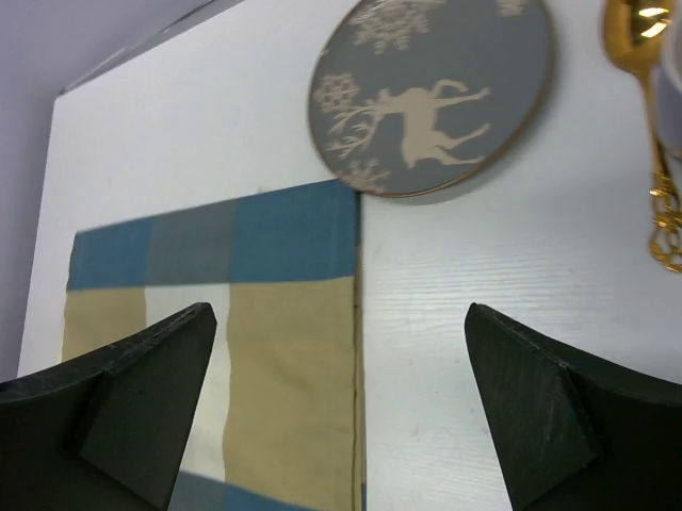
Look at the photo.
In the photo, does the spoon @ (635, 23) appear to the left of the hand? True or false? False.
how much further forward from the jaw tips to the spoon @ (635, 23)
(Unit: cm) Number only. 20.9
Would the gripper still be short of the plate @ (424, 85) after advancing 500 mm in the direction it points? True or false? False.
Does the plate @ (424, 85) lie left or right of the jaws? right
